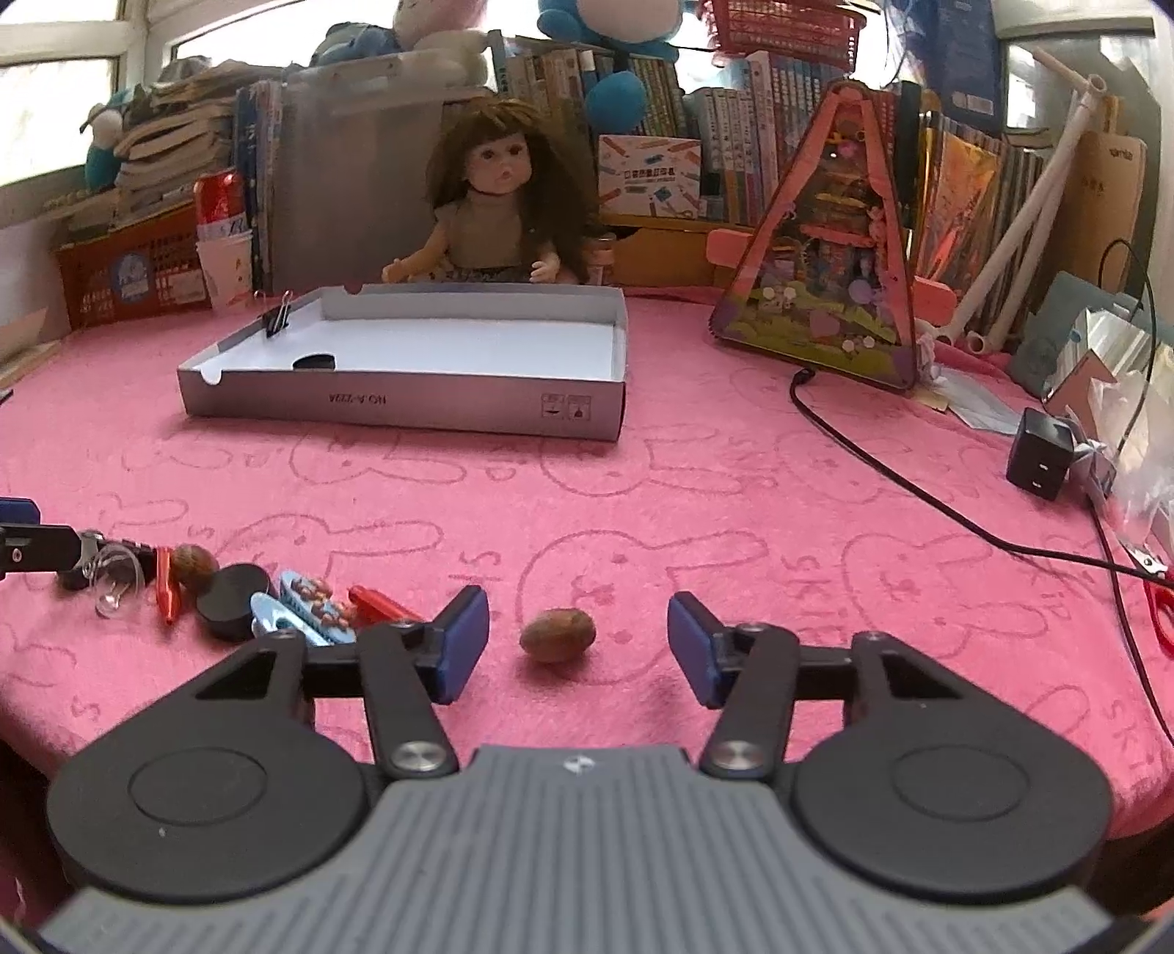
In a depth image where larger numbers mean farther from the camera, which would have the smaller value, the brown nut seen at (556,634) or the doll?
the brown nut

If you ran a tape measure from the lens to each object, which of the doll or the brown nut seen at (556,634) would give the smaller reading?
the brown nut

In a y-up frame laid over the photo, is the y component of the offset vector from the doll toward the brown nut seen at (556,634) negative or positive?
negative

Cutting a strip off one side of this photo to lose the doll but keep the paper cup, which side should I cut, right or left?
right

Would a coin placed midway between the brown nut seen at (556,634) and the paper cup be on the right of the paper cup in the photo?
yes

